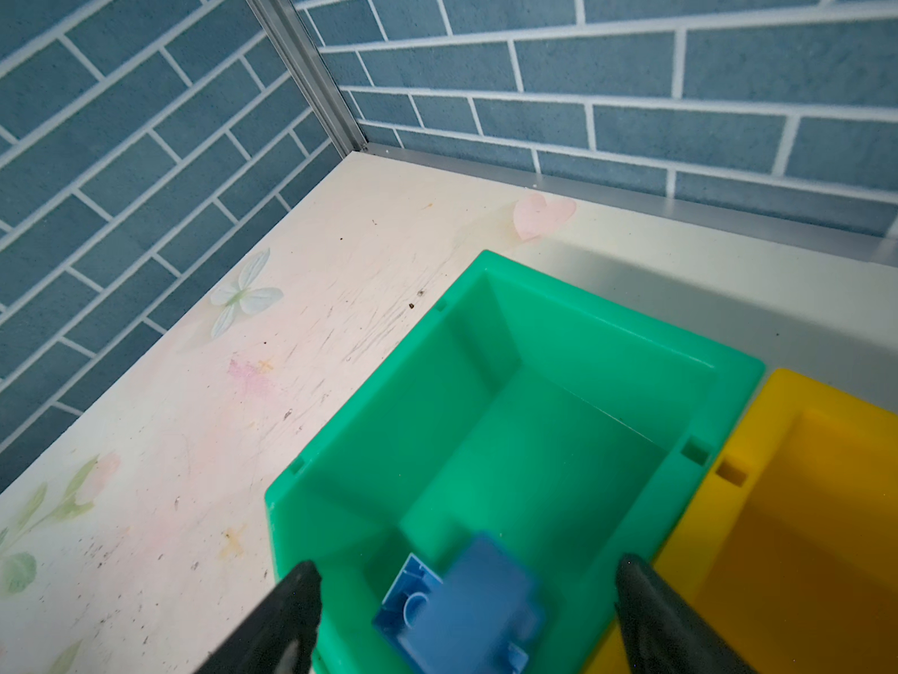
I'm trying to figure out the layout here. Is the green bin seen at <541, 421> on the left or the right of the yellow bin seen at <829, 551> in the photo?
left

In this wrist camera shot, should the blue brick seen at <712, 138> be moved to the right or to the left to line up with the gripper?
left

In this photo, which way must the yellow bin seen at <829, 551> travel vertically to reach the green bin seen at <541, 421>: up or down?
up

